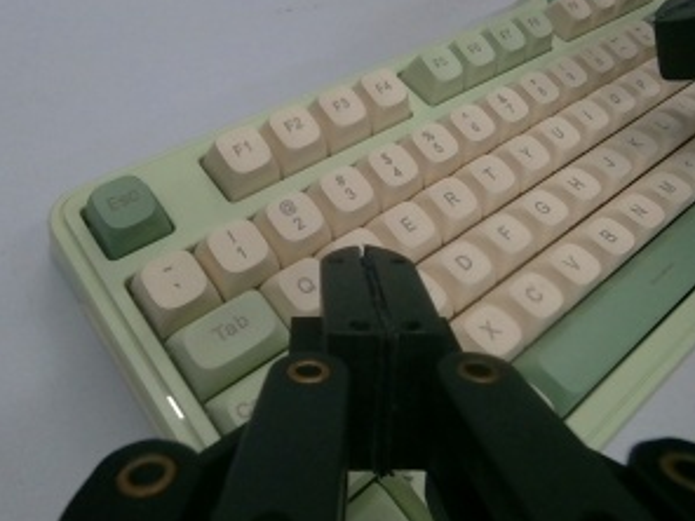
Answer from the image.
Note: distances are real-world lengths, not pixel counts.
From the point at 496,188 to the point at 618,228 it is 4 centimeters.
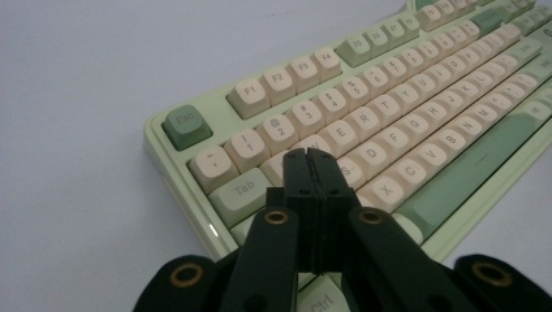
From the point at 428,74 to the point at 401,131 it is 6 centimeters.
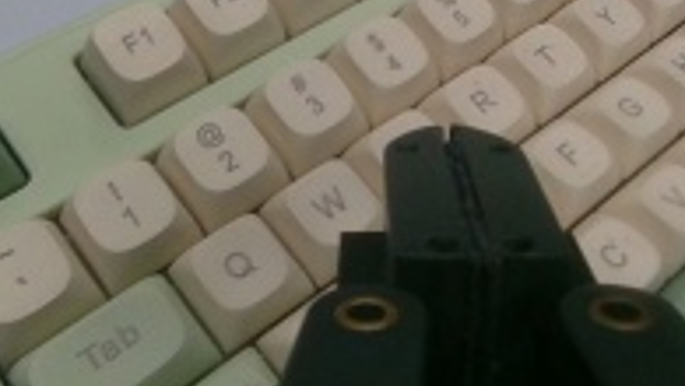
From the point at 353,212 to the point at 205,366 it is 4 centimeters.
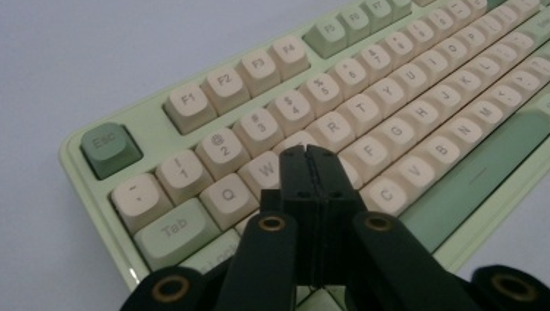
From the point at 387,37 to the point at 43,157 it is 19 centimeters.
